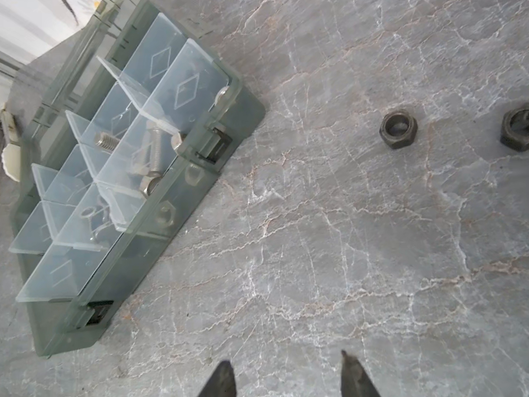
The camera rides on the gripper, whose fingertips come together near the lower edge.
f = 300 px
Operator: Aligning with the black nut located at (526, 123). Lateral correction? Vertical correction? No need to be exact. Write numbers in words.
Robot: Thirteen centimetres to the right, five centimetres up
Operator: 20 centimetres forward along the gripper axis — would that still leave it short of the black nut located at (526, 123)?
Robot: No
